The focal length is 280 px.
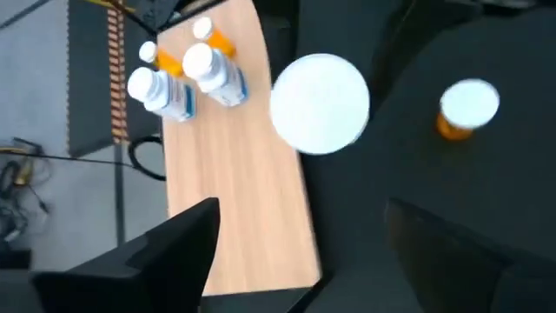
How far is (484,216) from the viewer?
0.948ft

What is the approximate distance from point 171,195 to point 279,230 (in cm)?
16.6

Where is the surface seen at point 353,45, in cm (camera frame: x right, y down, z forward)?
(9.6, -15.0, 36.9)

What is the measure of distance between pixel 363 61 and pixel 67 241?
2.203m

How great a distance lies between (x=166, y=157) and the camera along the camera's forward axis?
0.401 meters

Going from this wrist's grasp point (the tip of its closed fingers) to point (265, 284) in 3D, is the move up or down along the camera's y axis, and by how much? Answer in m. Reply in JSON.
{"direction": "down", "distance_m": 0.123}

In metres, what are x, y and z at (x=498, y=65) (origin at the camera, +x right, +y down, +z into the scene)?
(0.238, -0.102, 0.303)

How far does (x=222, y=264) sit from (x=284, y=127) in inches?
10.67

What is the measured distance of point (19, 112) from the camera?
219.7 cm

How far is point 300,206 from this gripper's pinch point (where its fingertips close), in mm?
211

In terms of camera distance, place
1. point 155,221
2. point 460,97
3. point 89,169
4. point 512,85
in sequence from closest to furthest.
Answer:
point 460,97
point 512,85
point 155,221
point 89,169

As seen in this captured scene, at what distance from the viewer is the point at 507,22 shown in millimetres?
306

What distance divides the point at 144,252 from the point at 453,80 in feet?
1.181

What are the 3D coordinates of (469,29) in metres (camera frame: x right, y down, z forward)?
(0.217, -0.148, 0.319)

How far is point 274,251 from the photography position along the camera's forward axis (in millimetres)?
320

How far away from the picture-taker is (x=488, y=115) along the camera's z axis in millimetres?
245

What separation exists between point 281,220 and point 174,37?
0.326 metres

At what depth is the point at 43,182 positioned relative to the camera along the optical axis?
2.002 metres

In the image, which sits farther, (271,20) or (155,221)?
(155,221)

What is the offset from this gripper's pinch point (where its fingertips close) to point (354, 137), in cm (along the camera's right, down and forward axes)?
(2.1, -2.8, 0.8)

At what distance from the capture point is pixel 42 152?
201.5 cm

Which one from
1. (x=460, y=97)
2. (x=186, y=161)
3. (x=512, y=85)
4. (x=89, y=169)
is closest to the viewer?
(x=460, y=97)

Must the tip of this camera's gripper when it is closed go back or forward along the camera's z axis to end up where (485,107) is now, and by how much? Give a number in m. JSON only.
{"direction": "forward", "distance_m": 0.137}

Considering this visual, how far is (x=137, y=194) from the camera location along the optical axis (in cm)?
162.7

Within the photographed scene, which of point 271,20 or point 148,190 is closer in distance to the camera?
point 271,20

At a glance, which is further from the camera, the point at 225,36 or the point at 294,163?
the point at 225,36

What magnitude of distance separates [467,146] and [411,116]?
2.63 inches
